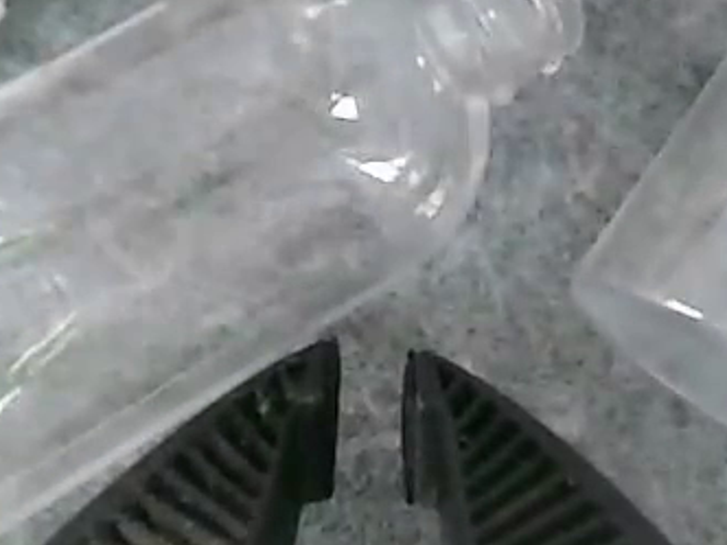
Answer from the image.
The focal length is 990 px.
The picture puts the spot at pixel x=550, y=368 at a depth of 14 cm.
The real-world distance between the spot at pixel x=550, y=368 and the spot at pixel x=465, y=110 is approximately 4 cm.
Between the spot at pixel x=465, y=110 and the spot at pixel x=189, y=517, the one that lies farther from the camera is the spot at pixel x=465, y=110.
Going straight from the spot at pixel x=454, y=314 to the spot at pixel x=189, y=517 covers 6 cm.
The z-distance from the camera to the spot at pixel x=388, y=522 is 14 cm.
In camera coordinates, the spot at pixel x=399, y=121 has a depth of 14 cm.
As the crow flies, the spot at pixel x=193, y=235 to the spot at pixel x=399, y=121 is 3 cm.
